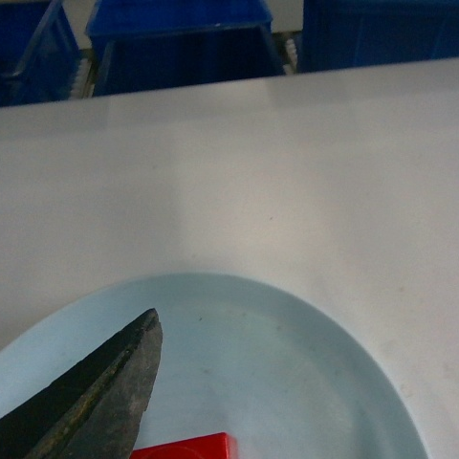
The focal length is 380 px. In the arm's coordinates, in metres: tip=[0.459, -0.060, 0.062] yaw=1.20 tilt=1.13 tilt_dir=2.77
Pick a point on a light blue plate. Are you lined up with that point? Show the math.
Light blue plate: pixel (259, 364)
Spot straight below the gripper: (307, 385)
Offset right in the image ≈ -0.020 m
Offset up in the image ≈ 0.008 m
Image right, in the arm's axes = (cos(yaw), sin(yaw)) = (cos(1.20), sin(1.20)) = (0.362, 0.932)
Image up, in the arm's axes = (-sin(yaw), cos(yaw)) = (-0.932, 0.362)
Move = offset right × image right + offset up × image up = -0.020 × (0.362, 0.932) + 0.008 × (-0.932, 0.362) = (-0.015, -0.016) m
Target = tip + move = (0.459, -0.060) + (-0.015, -0.016) = (0.444, -0.076) m
Length of the move = √((-0.015)² + (-0.016)²) = 0.022 m
Lined up (within 0.02 m)? 0.022 ≥ 0.02, so no
